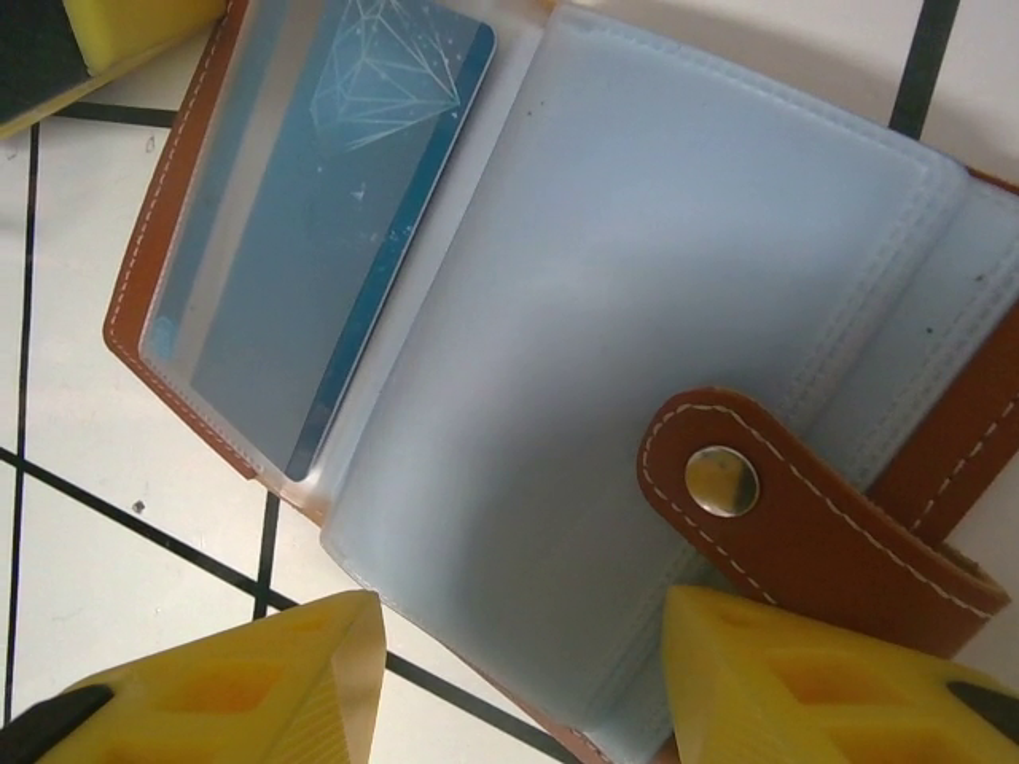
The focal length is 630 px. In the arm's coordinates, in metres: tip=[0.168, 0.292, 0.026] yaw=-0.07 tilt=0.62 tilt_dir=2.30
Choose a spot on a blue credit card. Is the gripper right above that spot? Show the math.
Blue credit card: pixel (344, 104)
Where the gripper would land: (526, 618)
Gap right in the picture ≈ -0.032 m
Gap up in the picture ≈ 0.082 m
Picture right, in the arm's axes = (cos(yaw), sin(yaw)) = (cos(-0.07), sin(-0.07)) = (0.998, -0.070)
Picture up, in the arm's axes = (-sin(yaw), cos(yaw)) = (0.070, 0.998)
Move = gap right * picture right + gap up * picture up = -0.032 * (0.998, -0.070) + 0.082 * (0.070, 0.998) = (-0.026, 0.084) m
Target = tip + move = (0.168, 0.292) + (-0.026, 0.084) = (0.142, 0.376) m
Distance to move = sqrt((-0.026)^2 + 0.084^2) = 0.088 m
Lined up (within 0.02 m)? 0.088 >= 0.02, so no
